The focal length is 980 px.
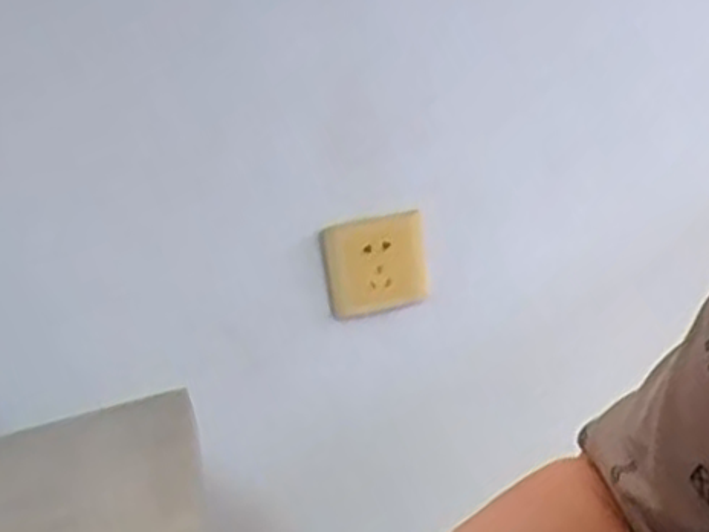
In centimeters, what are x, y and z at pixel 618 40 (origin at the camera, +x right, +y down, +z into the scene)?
(23.2, -19.8, 86.0)

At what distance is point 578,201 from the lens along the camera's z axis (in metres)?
0.858

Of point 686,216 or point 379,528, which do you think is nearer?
point 379,528

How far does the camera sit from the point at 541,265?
2.800 ft

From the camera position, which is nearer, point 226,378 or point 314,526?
point 314,526

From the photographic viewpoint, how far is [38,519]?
1.543 ft

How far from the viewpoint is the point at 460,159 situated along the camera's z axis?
0.839 metres

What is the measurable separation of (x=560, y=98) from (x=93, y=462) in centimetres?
51.9

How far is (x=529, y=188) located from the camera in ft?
2.776

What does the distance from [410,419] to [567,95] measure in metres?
0.310

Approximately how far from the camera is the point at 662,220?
0.885 m

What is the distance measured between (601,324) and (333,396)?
248 millimetres

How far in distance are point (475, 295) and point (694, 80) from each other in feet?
0.918

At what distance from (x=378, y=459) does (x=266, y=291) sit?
0.165 meters

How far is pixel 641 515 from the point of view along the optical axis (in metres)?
0.333

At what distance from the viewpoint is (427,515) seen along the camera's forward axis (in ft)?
2.711

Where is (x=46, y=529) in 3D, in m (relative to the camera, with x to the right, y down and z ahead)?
(-0.145, 0.124, 0.464)

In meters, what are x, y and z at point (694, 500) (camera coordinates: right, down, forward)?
(0.109, 0.075, 0.313)

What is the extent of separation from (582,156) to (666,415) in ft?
1.816

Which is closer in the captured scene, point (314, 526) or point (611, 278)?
point (314, 526)

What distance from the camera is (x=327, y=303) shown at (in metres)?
0.858
